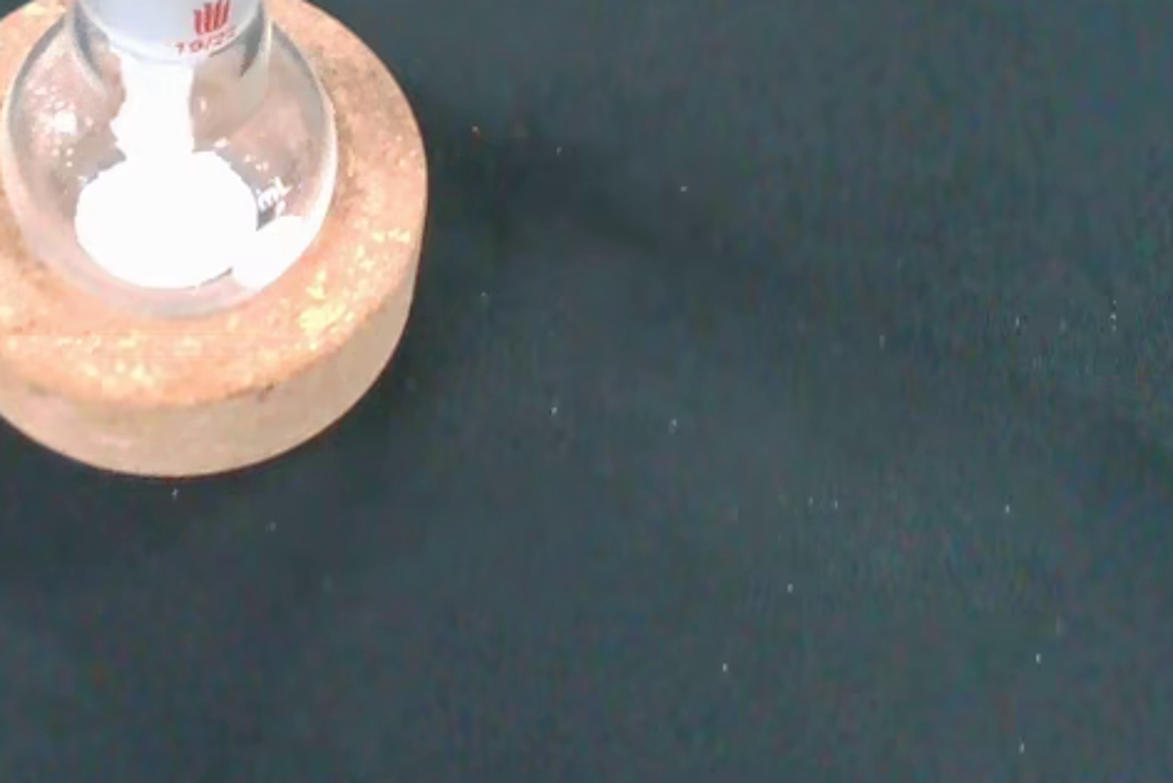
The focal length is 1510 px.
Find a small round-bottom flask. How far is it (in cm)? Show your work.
Pixel: (167, 137)
Edges: (15, 81), (330, 106)
Size in pixels = √((330 - 15)² + (106 - 81)²) = 316 px
Physical size ≈ 4.6 cm
Distance from the camera = focal length × physical size / size in pixels = 1510 × 4.6 / 316 = 22.0 cm
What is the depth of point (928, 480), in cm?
25.4
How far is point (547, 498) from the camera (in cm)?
24.6
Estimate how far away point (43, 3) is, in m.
0.246
